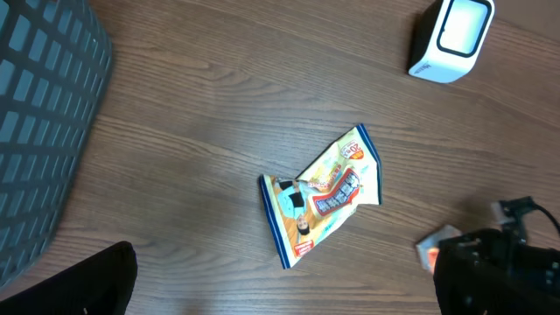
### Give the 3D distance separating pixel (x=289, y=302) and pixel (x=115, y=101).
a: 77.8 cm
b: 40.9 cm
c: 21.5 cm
b

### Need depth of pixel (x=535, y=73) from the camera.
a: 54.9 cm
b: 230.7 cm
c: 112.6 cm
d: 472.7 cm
a

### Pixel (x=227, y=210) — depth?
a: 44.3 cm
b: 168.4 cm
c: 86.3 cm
a

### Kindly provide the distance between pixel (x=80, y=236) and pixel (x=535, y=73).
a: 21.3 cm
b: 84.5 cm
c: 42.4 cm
b

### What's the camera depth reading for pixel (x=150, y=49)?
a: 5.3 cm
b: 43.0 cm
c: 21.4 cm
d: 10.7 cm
b

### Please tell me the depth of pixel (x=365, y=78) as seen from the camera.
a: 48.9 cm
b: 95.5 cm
a

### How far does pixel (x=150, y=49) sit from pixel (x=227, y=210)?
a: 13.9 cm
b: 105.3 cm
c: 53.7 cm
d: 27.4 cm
d

